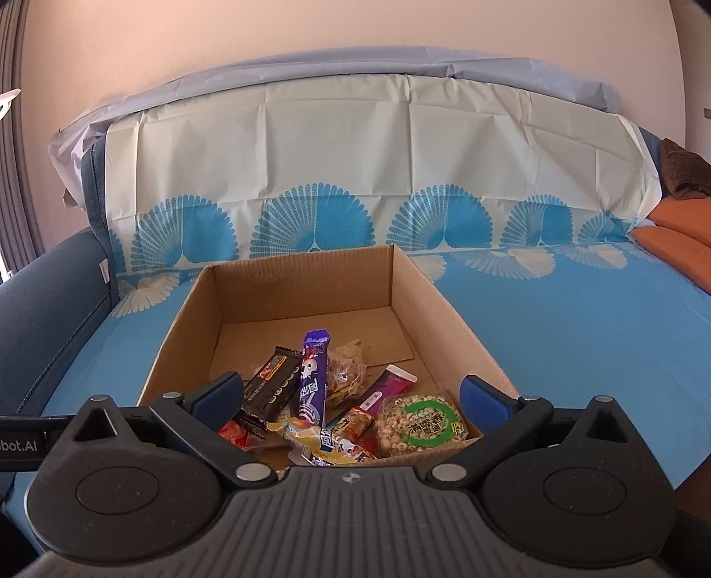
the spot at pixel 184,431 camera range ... 7.1 cm
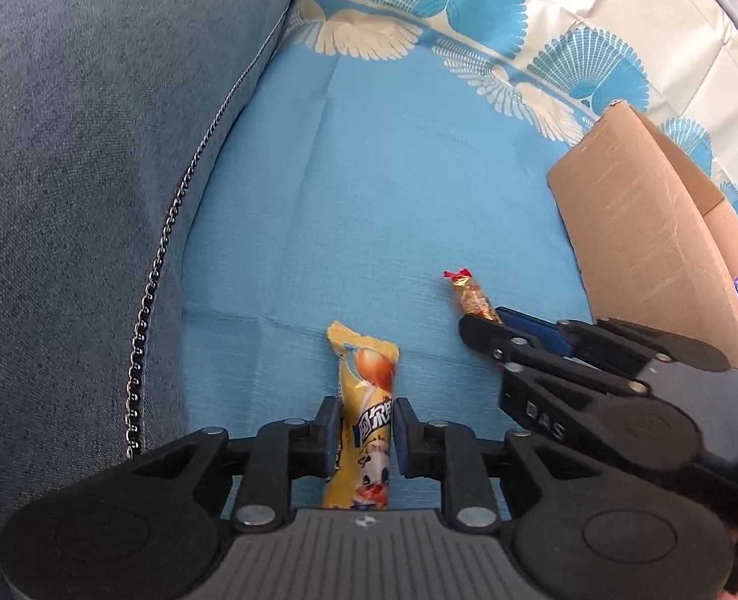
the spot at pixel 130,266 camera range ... 12.0 cm
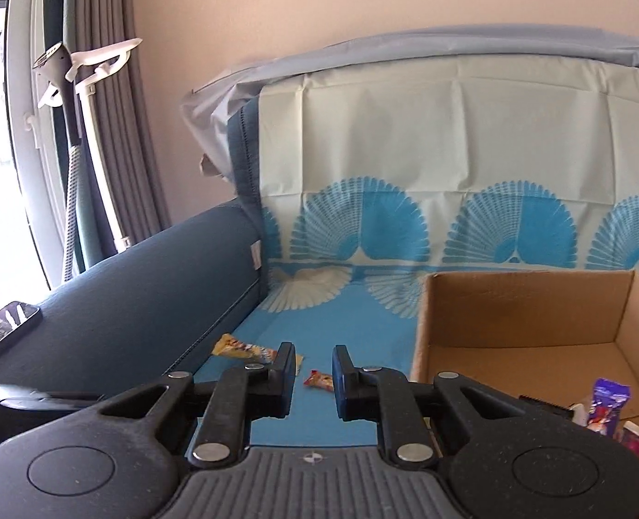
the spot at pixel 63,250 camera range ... 91.9 cm
